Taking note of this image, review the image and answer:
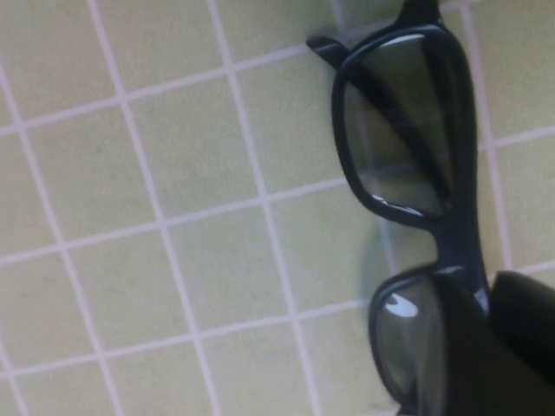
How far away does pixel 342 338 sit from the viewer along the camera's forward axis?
212mm

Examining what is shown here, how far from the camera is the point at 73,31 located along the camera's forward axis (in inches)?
7.54

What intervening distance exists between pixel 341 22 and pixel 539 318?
0.125 m

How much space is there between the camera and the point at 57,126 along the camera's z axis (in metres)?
0.200

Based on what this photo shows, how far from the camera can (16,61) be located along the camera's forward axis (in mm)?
195

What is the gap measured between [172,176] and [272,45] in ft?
0.200

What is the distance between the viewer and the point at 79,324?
0.711 feet

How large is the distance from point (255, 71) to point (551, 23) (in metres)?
0.104

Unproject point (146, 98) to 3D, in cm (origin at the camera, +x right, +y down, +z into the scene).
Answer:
(-4.8, -4.5, 19.5)

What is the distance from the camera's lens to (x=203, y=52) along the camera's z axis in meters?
0.190

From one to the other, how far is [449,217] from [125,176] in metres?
0.121

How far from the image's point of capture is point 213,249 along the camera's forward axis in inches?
8.11

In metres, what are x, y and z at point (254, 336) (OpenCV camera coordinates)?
(-0.009, 0.048, 0.213)

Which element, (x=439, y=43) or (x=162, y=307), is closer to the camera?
(x=439, y=43)

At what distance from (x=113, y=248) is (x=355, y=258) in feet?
0.313

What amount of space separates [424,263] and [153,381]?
0.120 metres

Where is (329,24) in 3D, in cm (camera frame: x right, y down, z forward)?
(1.9, -6.8, 18.5)

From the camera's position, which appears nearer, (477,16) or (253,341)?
(477,16)

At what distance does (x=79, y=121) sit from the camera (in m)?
0.199

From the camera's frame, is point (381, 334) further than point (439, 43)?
Yes

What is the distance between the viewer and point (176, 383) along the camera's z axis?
0.219 meters
